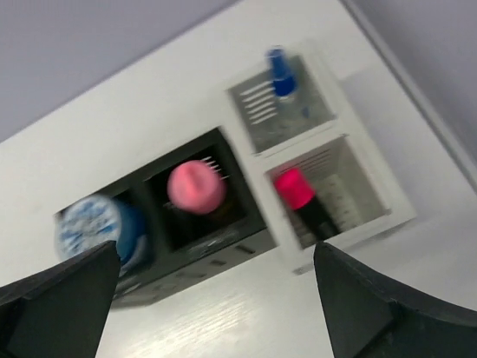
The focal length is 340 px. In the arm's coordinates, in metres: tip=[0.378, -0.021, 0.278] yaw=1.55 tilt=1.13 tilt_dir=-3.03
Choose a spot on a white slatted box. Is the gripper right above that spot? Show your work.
White slatted box: pixel (360, 230)
Going straight down, the gripper lands at: (287, 276)
Offset right in the picture ≈ 0.072 m
Offset up in the picture ≈ 0.029 m
Picture right, in the arm's axes = (cos(yaw), sin(yaw)) = (cos(1.55), sin(1.55)) = (0.021, 1.000)
Picture up, in the arm's axes = (-sin(yaw), cos(yaw)) = (-1.000, 0.021)
Move = offset right · picture right + offset up · picture up = 0.072 · (0.021, 1.000) + 0.029 · (-1.000, 0.021) = (-0.027, 0.073) m
New position = tip + move = (0.378, -0.021) + (-0.027, 0.073) = (0.351, 0.052) m
Distance to move = √((-0.027)² + 0.073²) = 0.078 m
Lined up (within 0.02 m)? 0.078 ≥ 0.02, so no
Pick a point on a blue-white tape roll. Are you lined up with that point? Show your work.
Blue-white tape roll: pixel (100, 230)
Going straight down, the gripper lands at: (287, 276)
Offset right in the picture ≈ -0.133 m
Offset up in the picture ≈ 0.030 m
Picture right, in the arm's axes = (cos(yaw), sin(yaw)) = (cos(1.55), sin(1.55)) = (0.021, 1.000)
Picture up, in the arm's axes = (-sin(yaw), cos(yaw)) = (-1.000, 0.021)
Move = offset right · picture right + offset up · picture up = -0.133 · (0.021, 1.000) + 0.030 · (-1.000, 0.021) = (-0.033, -0.132) m
New position = tip + move = (0.378, -0.021) + (-0.033, -0.132) = (0.345, -0.153) m
Distance to move = √((-0.033)² + (-0.132)²) = 0.136 m
Lined up (within 0.02 m)? 0.136 ≥ 0.02, so no
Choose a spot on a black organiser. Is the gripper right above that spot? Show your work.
Black organiser: pixel (196, 261)
Going straight down, the gripper lands at: (287, 276)
Offset right in the picture ≈ -0.062 m
Offset up in the picture ≈ 0.008 m
Picture right, in the arm's axes = (cos(yaw), sin(yaw)) = (cos(1.55), sin(1.55)) = (0.021, 1.000)
Picture up, in the arm's axes = (-sin(yaw), cos(yaw)) = (-1.000, 0.021)
Move = offset right · picture right + offset up · picture up = -0.062 · (0.021, 1.000) + 0.008 · (-1.000, 0.021) = (-0.009, -0.062) m
New position = tip + move = (0.378, -0.021) + (-0.009, -0.062) = (0.369, -0.083) m
Distance to move = √((-0.009)² + (-0.062)²) = 0.063 m
Lined up (within 0.02 m)? 0.063 ≥ 0.02, so no
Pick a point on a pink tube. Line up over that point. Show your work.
Pink tube: pixel (197, 188)
Going straight down, the gripper lands at: (287, 276)
Offset right in the picture ≈ -0.052 m
Offset up in the picture ≈ 0.065 m
Picture right, in the arm's axes = (cos(yaw), sin(yaw)) = (cos(1.55), sin(1.55)) = (0.021, 1.000)
Picture up, in the arm's axes = (-sin(yaw), cos(yaw)) = (-1.000, 0.021)
Move = offset right · picture right + offset up · picture up = -0.052 · (0.021, 1.000) + 0.065 · (-1.000, 0.021) = (-0.066, -0.051) m
New position = tip + move = (0.378, -0.021) + (-0.066, -0.051) = (0.312, -0.072) m
Distance to move = √((-0.066)² + (-0.051)²) = 0.083 m
Lined up before moving (within 0.02 m)? 0.083 ≥ 0.02, so no
